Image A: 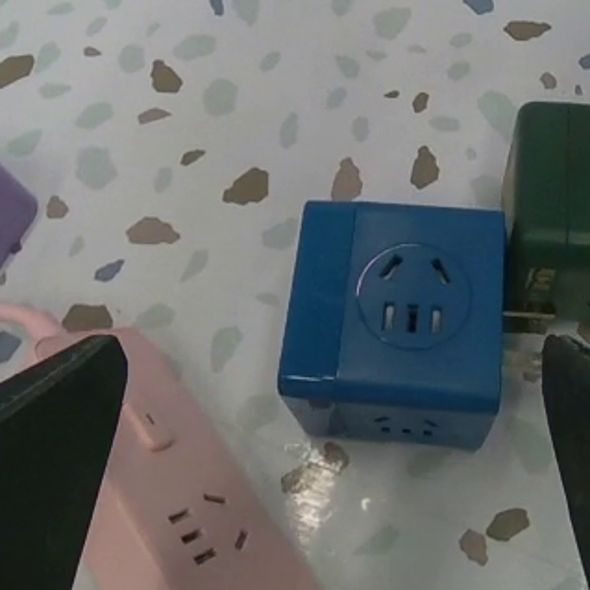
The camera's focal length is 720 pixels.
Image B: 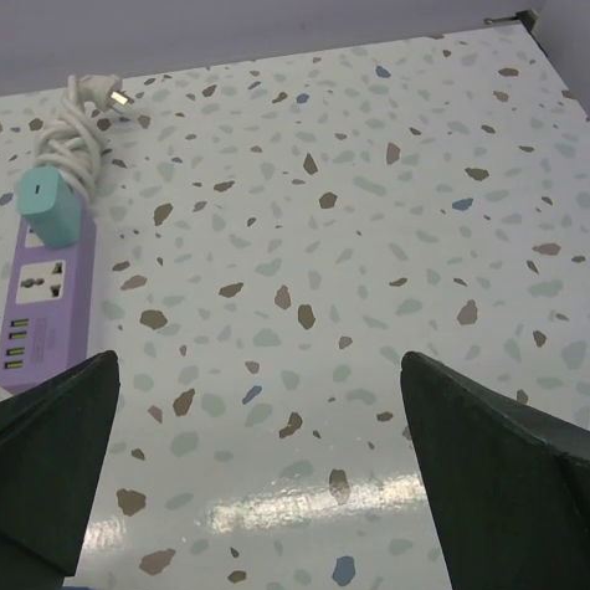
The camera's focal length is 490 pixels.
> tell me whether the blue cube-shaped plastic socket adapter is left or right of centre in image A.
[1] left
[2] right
2
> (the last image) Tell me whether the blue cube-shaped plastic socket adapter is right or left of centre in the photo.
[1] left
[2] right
1
